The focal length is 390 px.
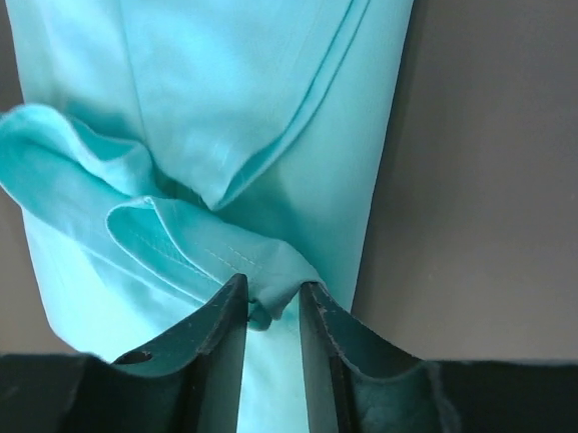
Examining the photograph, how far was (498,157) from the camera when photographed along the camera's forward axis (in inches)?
5.68

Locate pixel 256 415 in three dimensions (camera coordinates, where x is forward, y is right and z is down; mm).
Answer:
(212, -18, 110)

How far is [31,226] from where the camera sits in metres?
0.25

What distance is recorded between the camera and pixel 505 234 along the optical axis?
15.1 cm

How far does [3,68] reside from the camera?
9.84 inches

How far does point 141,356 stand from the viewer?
0.07 metres

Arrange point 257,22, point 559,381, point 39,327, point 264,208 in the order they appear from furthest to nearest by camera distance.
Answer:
1. point 39,327
2. point 264,208
3. point 257,22
4. point 559,381

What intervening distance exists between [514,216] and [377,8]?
91 mm

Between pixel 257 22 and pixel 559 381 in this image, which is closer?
pixel 559 381

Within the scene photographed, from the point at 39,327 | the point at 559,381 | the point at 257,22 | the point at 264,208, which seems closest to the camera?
the point at 559,381

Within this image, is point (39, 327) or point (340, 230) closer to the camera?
point (340, 230)

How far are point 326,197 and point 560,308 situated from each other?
0.10 metres

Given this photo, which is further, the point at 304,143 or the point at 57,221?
the point at 57,221

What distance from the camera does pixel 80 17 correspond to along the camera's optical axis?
192mm

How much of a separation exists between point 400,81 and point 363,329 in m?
0.10

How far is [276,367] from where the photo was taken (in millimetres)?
195

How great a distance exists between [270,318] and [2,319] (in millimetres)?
350

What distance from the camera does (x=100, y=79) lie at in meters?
0.20

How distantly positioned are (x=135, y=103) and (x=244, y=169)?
7.1 cm

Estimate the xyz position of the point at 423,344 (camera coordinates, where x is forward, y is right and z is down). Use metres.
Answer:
(0.180, 0.062, 0.059)

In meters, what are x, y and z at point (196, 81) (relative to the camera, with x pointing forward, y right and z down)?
(0.174, -0.041, -0.060)

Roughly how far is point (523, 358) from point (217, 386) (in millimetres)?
143

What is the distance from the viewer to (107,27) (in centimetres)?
18.8
